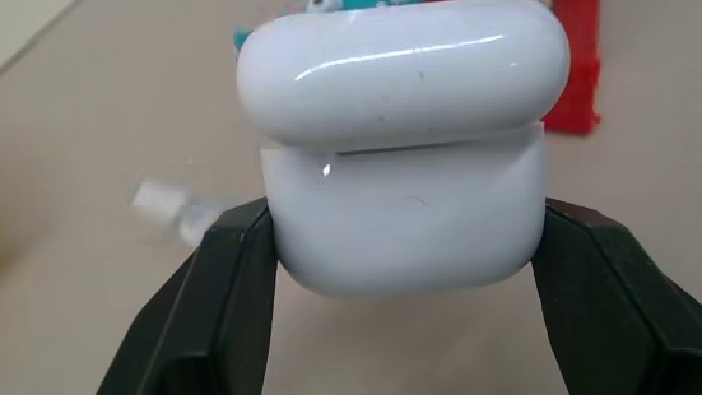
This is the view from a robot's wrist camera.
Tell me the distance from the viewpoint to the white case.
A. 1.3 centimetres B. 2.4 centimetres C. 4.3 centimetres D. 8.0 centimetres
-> D
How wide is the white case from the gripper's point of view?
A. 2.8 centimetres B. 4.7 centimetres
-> B
